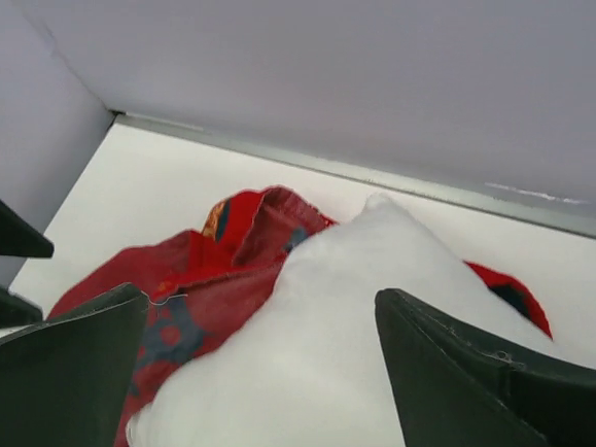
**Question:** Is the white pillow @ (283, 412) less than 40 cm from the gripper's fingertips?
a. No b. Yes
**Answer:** b

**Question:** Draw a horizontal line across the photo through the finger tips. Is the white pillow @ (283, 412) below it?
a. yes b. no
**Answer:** a

